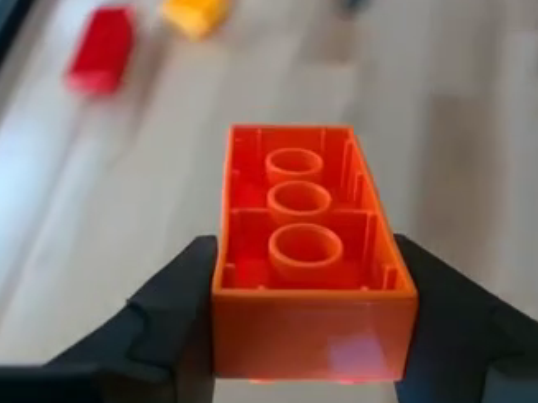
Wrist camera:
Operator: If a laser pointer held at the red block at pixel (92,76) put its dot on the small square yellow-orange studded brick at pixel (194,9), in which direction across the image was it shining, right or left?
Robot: right
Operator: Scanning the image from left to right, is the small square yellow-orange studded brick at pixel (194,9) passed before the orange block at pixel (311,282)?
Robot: yes
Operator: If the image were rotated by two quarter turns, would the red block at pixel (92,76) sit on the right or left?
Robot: right
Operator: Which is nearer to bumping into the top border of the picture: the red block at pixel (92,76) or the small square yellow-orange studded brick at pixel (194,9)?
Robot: the small square yellow-orange studded brick
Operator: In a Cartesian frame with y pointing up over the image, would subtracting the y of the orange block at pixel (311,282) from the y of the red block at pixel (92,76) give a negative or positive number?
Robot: positive
